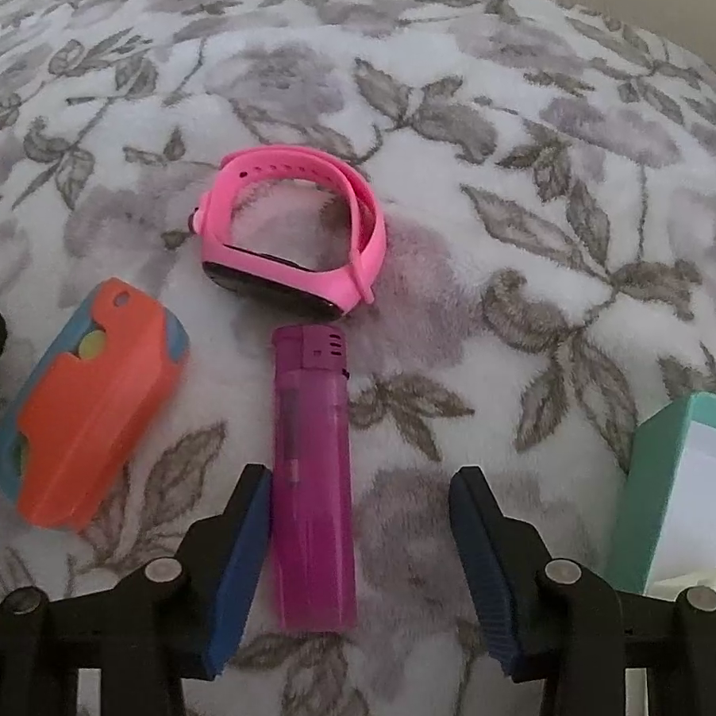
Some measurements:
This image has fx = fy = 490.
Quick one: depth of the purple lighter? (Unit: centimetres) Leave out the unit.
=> 10.9
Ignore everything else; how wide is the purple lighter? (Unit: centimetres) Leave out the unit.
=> 1.9
